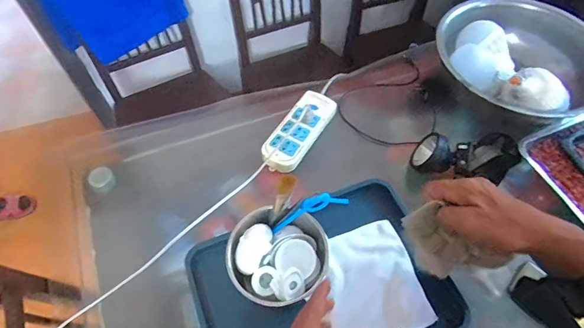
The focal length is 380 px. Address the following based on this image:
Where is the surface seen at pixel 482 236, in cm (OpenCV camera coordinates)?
(19.0, 7.2, 37.5)

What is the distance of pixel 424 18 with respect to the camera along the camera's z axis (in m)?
1.539

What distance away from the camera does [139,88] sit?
1489 millimetres

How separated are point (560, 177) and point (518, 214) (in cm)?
45.5

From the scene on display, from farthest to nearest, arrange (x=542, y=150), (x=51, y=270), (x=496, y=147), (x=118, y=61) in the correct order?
(x=51, y=270)
(x=118, y=61)
(x=496, y=147)
(x=542, y=150)

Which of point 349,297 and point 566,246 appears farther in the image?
point 349,297

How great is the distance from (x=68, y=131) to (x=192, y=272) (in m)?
1.275

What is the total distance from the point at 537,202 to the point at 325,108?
507mm

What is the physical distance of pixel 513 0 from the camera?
0.839 meters

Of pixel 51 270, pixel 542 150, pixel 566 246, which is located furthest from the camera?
pixel 51 270

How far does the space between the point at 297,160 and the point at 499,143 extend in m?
0.436

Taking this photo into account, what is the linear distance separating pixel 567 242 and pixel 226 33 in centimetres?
122.0

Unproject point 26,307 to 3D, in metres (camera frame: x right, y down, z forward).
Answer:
(-0.420, 0.227, 0.597)

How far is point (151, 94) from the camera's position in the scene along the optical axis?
1361mm

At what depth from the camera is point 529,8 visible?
2.786ft

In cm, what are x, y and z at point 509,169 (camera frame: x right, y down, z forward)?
(47.2, 1.1, 81.9)

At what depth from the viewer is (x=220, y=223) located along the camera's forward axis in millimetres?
808

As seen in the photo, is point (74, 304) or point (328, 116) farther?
point (328, 116)

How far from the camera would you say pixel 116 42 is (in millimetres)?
1204

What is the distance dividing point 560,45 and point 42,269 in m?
1.871

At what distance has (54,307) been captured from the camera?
642 mm

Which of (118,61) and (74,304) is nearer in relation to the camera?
(74,304)

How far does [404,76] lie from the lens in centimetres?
87.6
